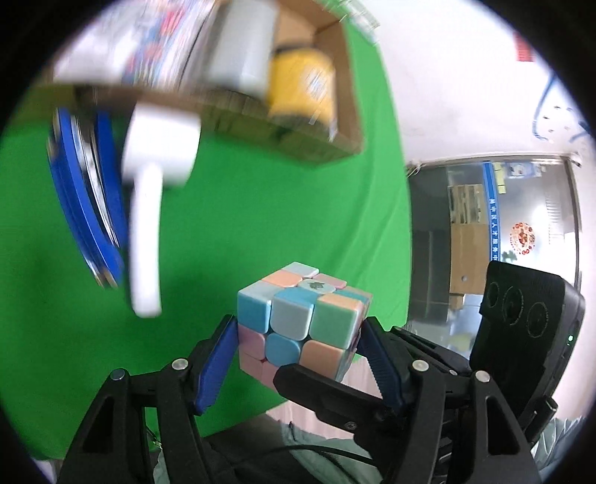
**Now find how far the pastel puzzle cube at 302,322 is from the point at 390,224. [inches]**
17.5 in.

**What is the distance between the camera and the pastel puzzle cube at 302,322? [inches]**
3.8 in.

**the point at 321,239 further than 20 in from cam
Reply YES or NO.**
NO.

**Tell me the distance from the viewpoint to the point at 393,219. [inches]**
19.2 in.

**The point at 321,239 and the point at 393,219: distance? [inches]**
10.3 in.

**Estimate the camera's range to the point at 254,66. [inches]**
4.9 in.

